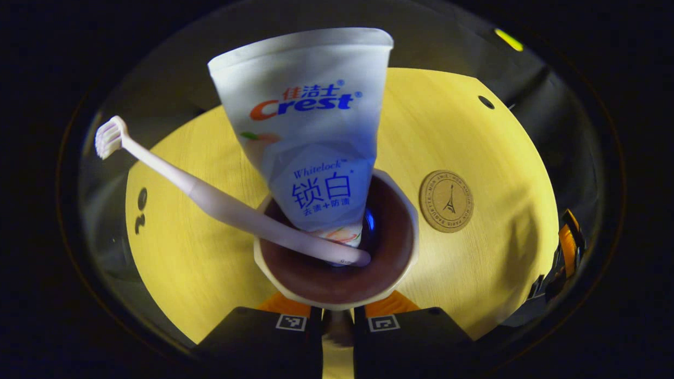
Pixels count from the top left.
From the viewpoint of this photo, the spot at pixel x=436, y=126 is 0.222 meters away.
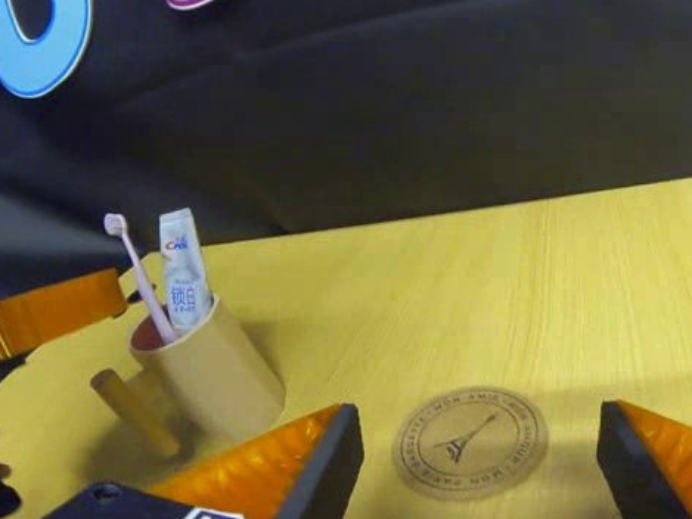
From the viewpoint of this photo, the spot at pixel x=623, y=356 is 0.239 meters away.
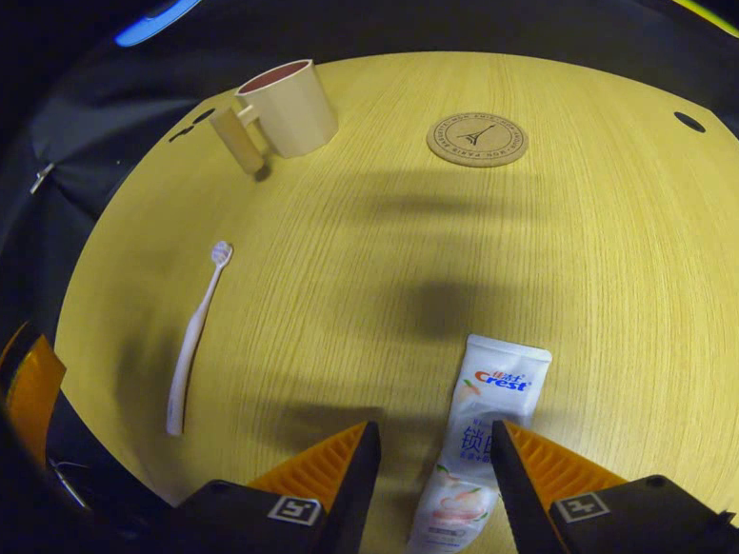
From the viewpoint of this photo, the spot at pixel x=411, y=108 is 0.287 meters away.
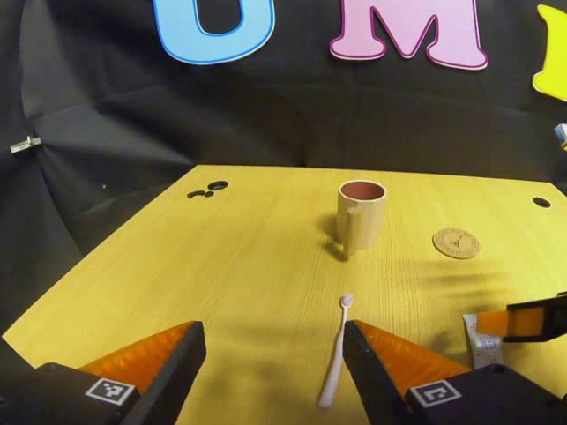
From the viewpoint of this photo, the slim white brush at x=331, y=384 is 0.238 meters away.
